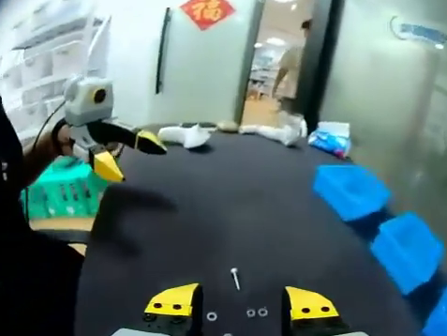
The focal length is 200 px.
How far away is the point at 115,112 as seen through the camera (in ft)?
5.193

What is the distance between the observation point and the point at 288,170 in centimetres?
44.2

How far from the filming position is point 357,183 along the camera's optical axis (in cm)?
39.7

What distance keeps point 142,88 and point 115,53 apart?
43.2 cm

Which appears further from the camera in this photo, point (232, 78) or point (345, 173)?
point (232, 78)

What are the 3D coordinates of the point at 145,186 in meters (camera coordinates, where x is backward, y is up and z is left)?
(-0.327, -0.029, 0.136)

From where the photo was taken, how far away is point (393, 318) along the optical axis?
125 millimetres

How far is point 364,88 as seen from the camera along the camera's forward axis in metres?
0.523

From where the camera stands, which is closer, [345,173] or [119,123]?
[119,123]

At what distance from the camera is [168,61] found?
4.739 ft

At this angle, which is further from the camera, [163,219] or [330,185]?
[330,185]

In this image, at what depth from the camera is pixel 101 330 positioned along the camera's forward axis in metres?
0.115

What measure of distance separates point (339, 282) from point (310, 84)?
76.9 cm

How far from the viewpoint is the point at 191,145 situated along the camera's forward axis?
0.468m

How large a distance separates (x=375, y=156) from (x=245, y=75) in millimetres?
1337

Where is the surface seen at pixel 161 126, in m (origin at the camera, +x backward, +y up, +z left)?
(-0.613, 0.137, 0.200)

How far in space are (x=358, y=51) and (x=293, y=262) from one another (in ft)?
2.449
